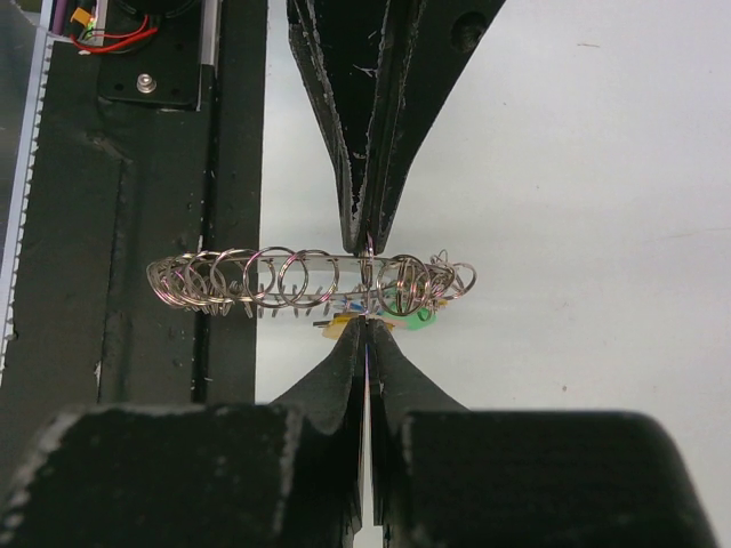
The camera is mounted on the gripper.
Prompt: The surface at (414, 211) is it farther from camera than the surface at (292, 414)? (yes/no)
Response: Yes

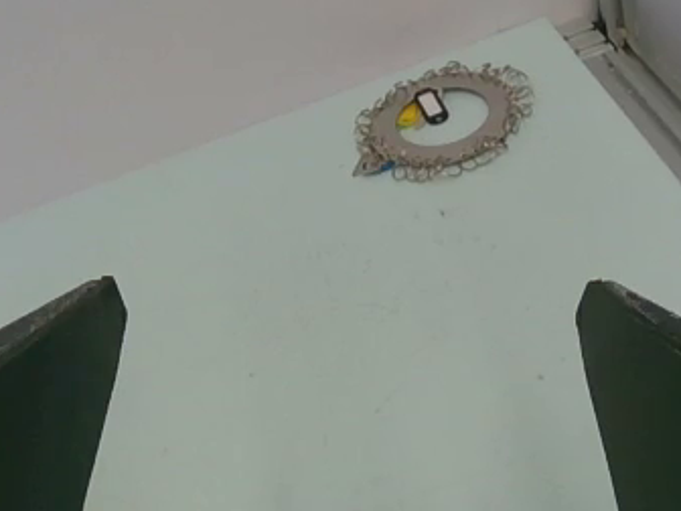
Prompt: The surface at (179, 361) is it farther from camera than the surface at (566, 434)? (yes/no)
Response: Yes

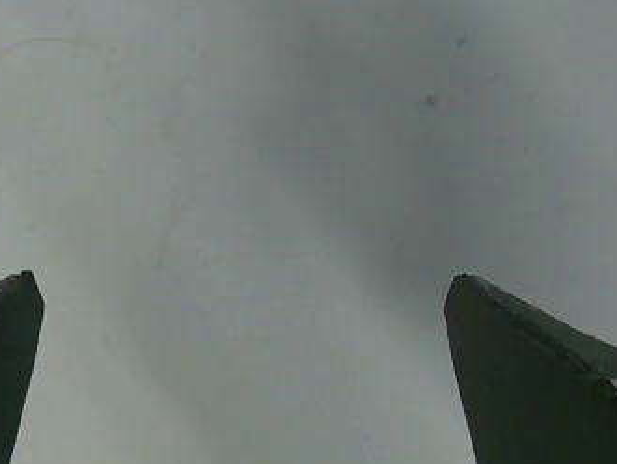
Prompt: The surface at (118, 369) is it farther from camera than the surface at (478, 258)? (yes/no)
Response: Yes

